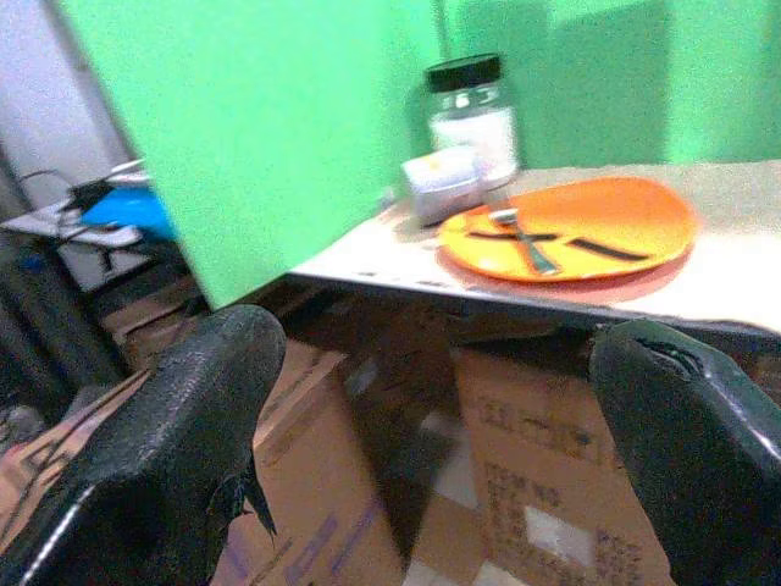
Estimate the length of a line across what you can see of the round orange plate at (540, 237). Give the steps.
Actual span: about 21.7 cm
Edges: (447, 253), (692, 212)
Span in the image = sqrt((692 - 447)^2 + (253 - 212)^2) = 248 px
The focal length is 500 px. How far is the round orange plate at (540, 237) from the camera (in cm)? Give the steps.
Depth = focal length * actual span / span in the image = 500 * 21.7 / 248 = 43.8 cm
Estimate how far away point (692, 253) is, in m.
0.40
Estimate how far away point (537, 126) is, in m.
0.65
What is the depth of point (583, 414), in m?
0.58
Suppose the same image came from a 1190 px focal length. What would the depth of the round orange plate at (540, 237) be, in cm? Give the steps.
Depth = focal length * actual span / span in the image = 1190 * 21.7 / 248 = 104.1 cm
